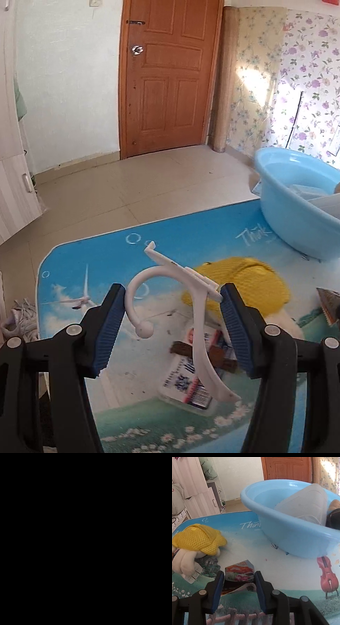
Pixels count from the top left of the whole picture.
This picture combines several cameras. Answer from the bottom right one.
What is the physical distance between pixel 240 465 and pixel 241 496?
145.2cm

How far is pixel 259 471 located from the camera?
1.255 meters

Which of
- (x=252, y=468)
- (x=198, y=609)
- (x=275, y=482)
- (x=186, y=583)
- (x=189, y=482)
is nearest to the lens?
(x=198, y=609)

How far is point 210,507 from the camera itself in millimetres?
972

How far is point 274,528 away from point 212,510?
3.467ft

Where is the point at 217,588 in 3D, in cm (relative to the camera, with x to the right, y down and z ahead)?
(-3.4, 4.4, 7.8)

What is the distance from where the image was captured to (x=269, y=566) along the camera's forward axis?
163 mm

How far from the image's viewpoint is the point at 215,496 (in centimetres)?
111.9

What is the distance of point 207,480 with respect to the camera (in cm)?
103.0

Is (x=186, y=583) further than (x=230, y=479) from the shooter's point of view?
No

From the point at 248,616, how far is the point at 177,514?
3.230 feet

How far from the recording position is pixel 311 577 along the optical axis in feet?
0.460

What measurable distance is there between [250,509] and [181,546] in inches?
5.19

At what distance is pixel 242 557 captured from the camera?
0.181 meters

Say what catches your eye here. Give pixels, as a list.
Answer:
- yellow mesh cloth (198,538)

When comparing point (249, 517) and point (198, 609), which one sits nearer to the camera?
point (198, 609)

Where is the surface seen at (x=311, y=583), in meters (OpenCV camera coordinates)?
(0.093, 0.065, 0.134)

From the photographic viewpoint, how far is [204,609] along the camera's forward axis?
5.3 centimetres
